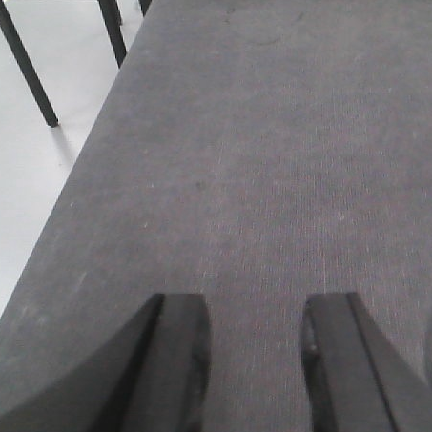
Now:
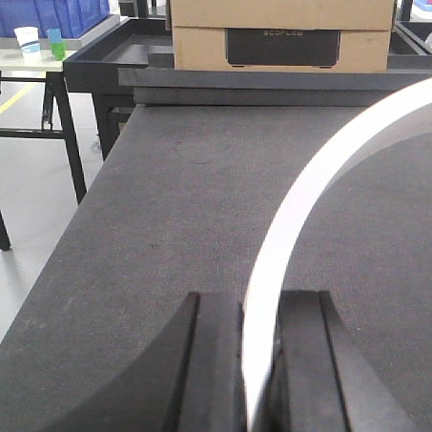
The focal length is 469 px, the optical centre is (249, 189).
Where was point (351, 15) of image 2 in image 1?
out of view
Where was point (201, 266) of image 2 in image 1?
[271, 224]
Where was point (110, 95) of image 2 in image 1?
out of view
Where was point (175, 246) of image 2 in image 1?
[231, 186]
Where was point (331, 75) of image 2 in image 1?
out of view
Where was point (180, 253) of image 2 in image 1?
[238, 198]
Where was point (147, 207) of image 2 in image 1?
[189, 117]
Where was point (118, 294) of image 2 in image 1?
[148, 272]
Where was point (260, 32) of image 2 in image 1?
out of view
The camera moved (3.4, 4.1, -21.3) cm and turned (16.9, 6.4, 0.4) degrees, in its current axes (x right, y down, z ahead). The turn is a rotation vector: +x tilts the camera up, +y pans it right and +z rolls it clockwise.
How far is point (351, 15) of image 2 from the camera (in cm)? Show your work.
Match in image 1: out of view, so can't triangulate
Depth by eye ~ 96.4 cm
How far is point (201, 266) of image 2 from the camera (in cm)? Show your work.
Match in image 1: (271, 224)
Lens distortion: small
Without the rotation = (271, 224) rotated by (-16.9, -6.4, -0.4) degrees = (219, 371)
Parallax in y = 371 - 266 = 105 px
Pixels from centre = 371 - 189 = 182 px
Depth = (focal length * move down - pixels from centre * move ahead) / parallax = (469 * 4.1 - 182 * (-21.3)) / 105 = (1922.9 - (-3876.6)) / 105 = 5799.5 / 105 = 55.2 cm
